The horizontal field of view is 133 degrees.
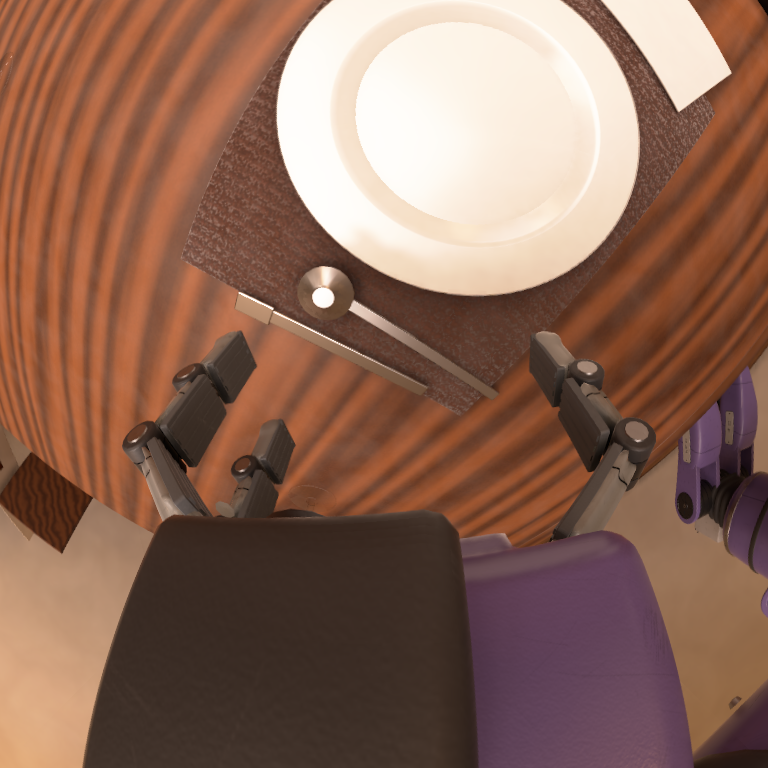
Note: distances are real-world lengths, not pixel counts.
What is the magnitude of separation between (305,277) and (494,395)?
0.198 m

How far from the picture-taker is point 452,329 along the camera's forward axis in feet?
0.878

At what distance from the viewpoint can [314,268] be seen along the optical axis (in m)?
0.231

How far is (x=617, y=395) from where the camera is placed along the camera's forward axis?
1.001 ft

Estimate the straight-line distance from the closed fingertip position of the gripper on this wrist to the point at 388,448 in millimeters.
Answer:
214

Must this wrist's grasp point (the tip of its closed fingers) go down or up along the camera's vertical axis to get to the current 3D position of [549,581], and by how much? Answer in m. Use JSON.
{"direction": "down", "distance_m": 0.030}

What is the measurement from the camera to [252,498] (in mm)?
130

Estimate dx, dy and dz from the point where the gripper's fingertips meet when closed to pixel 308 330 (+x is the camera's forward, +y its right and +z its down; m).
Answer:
(0.114, -0.068, -0.039)

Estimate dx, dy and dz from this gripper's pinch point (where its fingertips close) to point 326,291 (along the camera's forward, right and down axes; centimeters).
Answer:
(7.9, -4.7, -6.2)

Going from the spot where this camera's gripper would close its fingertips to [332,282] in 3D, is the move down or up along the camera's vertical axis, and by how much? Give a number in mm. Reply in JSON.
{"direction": "up", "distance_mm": 69}

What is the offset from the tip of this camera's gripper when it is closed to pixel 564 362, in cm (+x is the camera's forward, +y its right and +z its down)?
(-3.8, 6.5, -0.3)

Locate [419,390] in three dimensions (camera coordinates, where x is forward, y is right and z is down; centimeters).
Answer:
(30.0, 3.2, 0.6)

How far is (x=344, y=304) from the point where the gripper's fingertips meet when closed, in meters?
0.112

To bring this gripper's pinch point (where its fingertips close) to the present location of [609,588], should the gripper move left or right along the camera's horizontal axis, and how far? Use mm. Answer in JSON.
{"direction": "right", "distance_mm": 23}

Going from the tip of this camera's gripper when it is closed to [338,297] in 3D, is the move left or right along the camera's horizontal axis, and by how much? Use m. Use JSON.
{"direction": "left", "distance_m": 0.039}

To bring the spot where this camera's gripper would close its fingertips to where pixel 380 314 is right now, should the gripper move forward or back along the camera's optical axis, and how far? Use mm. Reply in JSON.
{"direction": "forward", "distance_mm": 108}

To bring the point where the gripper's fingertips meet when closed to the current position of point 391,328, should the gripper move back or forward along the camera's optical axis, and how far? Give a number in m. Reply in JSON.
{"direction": "forward", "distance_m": 0.112}

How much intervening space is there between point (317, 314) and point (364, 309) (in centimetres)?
3.7

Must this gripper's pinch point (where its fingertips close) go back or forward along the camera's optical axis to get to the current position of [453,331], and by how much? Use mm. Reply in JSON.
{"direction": "forward", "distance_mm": 115}
